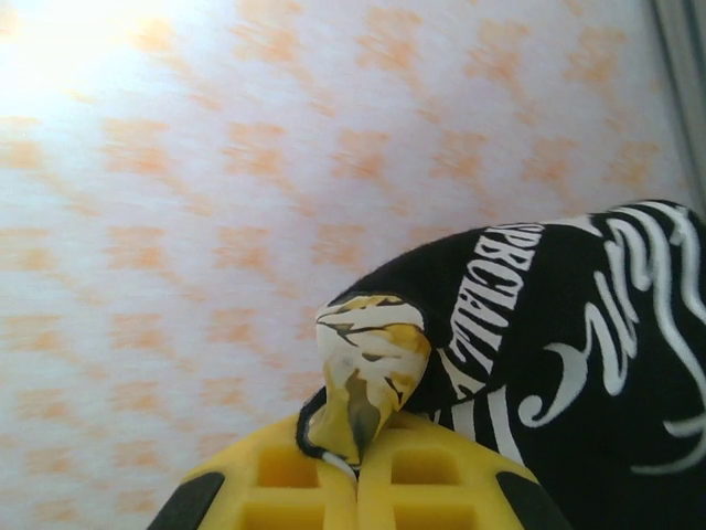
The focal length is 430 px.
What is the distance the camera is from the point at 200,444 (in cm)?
52.5

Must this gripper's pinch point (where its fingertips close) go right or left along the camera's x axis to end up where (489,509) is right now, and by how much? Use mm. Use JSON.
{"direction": "right", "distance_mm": 17}

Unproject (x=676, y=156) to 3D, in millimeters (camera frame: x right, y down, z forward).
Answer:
(329, -108, 440)

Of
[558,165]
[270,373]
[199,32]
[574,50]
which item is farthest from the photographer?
[270,373]

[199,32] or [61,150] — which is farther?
[61,150]

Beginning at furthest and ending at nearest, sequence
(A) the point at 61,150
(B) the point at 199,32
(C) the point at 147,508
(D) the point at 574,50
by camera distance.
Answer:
(C) the point at 147,508
(D) the point at 574,50
(A) the point at 61,150
(B) the point at 199,32

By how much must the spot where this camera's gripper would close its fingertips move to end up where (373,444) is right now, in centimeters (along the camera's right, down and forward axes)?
(0.2, -0.5, -2.3)

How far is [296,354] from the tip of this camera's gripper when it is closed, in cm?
40.2

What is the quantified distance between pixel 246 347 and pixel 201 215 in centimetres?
15.7

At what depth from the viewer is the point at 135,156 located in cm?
35.2

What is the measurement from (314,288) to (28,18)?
307 millimetres

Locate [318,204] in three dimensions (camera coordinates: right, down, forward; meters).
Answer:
(-0.036, -0.052, 0.401)

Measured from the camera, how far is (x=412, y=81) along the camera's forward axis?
360 millimetres

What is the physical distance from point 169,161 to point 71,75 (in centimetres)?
8.8

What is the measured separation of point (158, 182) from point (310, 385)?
0.926ft

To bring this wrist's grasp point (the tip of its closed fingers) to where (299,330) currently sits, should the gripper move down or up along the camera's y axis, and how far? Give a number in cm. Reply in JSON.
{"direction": "down", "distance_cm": 4.0}

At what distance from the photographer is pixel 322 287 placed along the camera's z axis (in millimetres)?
446

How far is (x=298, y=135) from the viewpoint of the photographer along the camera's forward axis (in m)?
0.367

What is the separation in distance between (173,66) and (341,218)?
185mm

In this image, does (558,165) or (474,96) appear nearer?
(474,96)

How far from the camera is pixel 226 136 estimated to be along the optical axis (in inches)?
14.04

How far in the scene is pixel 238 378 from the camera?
48.5cm

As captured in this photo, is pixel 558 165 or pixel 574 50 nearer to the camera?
pixel 574 50

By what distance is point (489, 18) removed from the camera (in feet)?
1.134

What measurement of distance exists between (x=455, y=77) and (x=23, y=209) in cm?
37.9

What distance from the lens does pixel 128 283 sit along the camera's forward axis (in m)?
0.406

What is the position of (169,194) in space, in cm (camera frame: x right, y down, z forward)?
(-16.3, -5.8, 37.2)
